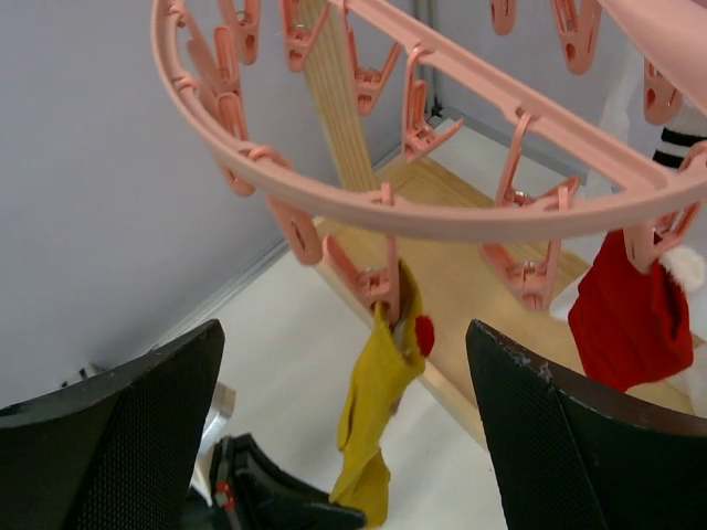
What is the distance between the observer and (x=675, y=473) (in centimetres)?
5.3

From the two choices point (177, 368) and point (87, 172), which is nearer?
point (177, 368)

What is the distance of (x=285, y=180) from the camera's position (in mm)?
161

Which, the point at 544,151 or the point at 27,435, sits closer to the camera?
the point at 27,435

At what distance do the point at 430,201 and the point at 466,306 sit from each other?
7.24 inches

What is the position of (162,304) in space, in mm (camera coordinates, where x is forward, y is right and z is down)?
(672, -297, 55)

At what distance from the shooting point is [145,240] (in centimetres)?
58.9

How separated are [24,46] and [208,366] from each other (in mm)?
432

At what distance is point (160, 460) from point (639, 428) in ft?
0.32

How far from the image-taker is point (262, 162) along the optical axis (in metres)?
0.17

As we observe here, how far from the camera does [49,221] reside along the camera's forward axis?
19.38 inches

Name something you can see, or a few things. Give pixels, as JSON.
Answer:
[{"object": "peg", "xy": [381, 282]}, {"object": "hanger", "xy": [497, 215]}]

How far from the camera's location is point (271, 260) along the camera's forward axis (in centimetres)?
69.4

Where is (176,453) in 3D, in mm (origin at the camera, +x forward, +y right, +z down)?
(109, -45, 47)

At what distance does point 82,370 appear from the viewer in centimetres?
64.7

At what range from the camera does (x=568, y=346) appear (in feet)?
1.68

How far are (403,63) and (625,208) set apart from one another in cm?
65.8

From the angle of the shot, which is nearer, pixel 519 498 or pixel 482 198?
pixel 519 498
